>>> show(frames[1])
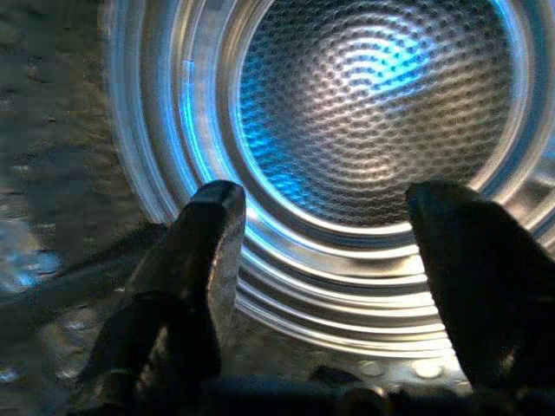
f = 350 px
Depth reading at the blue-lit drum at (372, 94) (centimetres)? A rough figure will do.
About 40 cm.

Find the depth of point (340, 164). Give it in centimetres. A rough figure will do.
About 44 cm.

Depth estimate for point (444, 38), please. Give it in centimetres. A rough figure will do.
About 36 cm.

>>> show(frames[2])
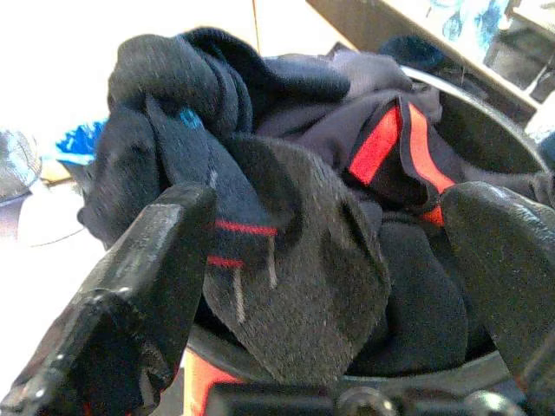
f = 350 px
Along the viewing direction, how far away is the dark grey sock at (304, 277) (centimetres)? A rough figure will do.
About 14 cm.

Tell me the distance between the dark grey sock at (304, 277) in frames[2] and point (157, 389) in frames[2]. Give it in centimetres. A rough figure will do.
About 8 cm.

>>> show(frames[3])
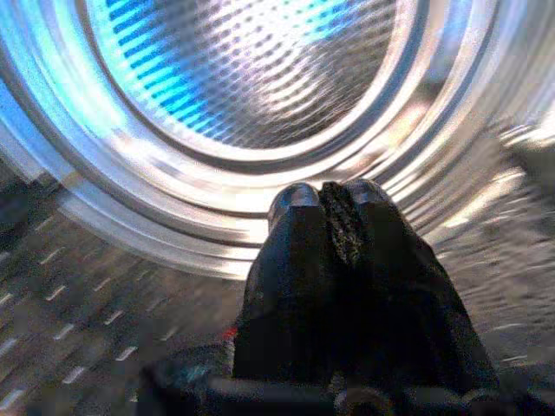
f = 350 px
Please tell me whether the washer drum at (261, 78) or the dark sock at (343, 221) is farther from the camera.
The washer drum.

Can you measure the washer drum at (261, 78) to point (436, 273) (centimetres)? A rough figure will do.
About 37 cm.

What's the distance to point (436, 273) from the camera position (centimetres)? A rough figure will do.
About 6 cm.

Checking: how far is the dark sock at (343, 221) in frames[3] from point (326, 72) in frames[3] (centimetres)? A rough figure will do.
About 36 cm.

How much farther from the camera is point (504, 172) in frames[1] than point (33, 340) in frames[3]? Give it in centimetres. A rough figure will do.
7 cm.

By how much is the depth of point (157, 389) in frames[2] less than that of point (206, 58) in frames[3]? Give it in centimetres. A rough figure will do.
31 cm.

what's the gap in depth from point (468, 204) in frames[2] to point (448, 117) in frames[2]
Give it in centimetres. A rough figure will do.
About 22 cm.

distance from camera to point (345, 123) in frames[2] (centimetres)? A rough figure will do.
About 20 cm.

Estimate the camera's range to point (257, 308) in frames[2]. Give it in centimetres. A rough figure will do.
About 14 cm.

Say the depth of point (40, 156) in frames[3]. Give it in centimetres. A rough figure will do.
About 37 cm.

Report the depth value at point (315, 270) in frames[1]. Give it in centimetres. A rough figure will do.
About 46 cm.

